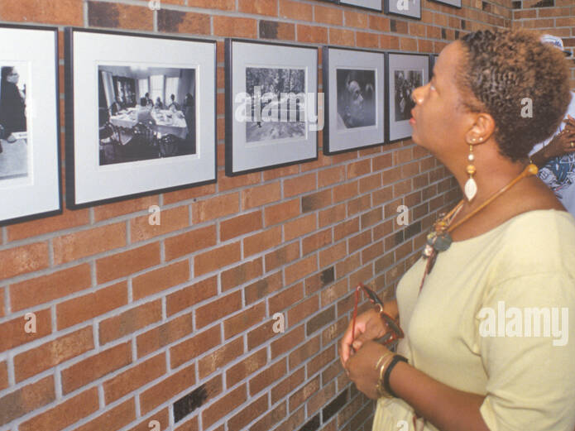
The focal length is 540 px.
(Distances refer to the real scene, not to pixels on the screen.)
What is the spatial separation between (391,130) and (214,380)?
1.40 m

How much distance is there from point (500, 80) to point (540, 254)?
1.31 feet

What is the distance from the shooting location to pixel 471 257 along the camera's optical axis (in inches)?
46.1

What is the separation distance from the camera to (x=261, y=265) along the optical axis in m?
1.77

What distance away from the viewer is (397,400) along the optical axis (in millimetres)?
1372

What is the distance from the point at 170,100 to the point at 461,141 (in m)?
0.72

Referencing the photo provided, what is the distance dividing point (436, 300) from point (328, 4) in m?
1.25

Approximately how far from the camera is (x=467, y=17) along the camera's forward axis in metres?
3.31

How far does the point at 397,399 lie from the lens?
1345 mm

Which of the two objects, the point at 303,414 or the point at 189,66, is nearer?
the point at 189,66

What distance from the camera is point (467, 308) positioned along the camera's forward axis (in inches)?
44.9

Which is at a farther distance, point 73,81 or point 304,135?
point 304,135

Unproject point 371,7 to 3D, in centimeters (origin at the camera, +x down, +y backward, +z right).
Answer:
(-89, -222, 36)

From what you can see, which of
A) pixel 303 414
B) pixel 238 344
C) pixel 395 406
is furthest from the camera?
pixel 303 414

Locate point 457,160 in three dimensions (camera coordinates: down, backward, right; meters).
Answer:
(-0.14, -1.31, 0.41)

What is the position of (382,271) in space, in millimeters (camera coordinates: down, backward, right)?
(247, -2538, 434)

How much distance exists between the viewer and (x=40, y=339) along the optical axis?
3.81 ft

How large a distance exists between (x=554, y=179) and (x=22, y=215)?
2.96 metres

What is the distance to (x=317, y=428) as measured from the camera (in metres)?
2.15

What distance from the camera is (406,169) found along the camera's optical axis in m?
2.70

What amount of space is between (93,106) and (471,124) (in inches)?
33.8

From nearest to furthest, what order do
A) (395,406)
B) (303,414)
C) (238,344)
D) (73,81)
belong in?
(73,81) < (395,406) < (238,344) < (303,414)

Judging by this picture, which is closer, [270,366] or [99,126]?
[99,126]
